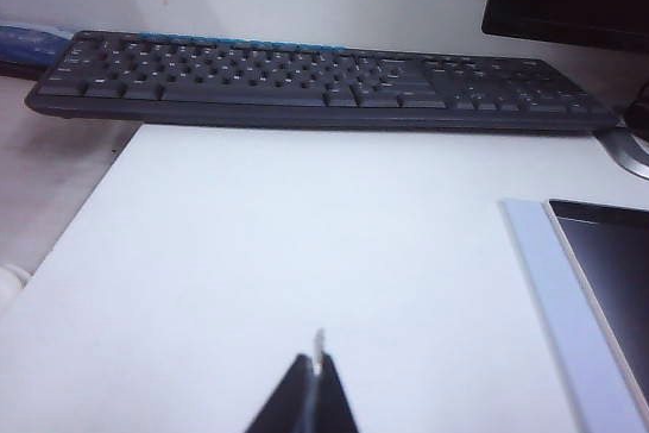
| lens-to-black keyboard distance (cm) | 38.5 |
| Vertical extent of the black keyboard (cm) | 2.5 |
